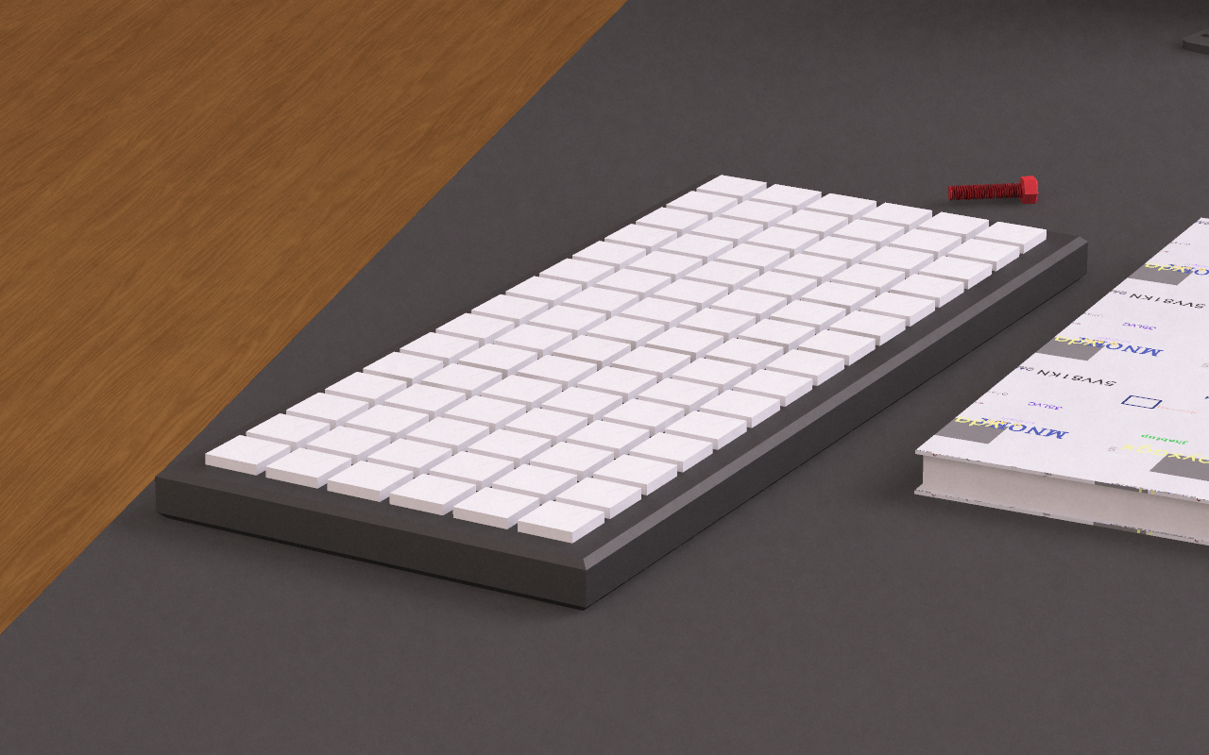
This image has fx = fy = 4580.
Question: Assess if the bolt at pixel (997, 191) is at a larger distance from the camera than the spot at (959, 499). Reply YES or NO.
Answer: YES

Question: Assess if the spot at (130, 663) is at a larger distance from the camera than the spot at (844, 223). Reply YES or NO.
Answer: NO

Question: Assess if the spot at (1137, 66) is at a larger distance from the camera than the keyboard at pixel (624, 389). Reply YES or NO.
Answer: YES

Question: Assess if the spot at (161, 445) is at a larger distance from the camera than the spot at (306, 484). Reply YES or NO.
Answer: YES

Question: distance from camera to the spot at (945, 232) (m)? A rough figure will do.
Answer: I'd estimate 1.4 m.

Question: Let me check the distance from the spot at (959, 499) to the keyboard at pixel (624, 389). [m] A rough figure will do.
Answer: It comes to 0.1 m.

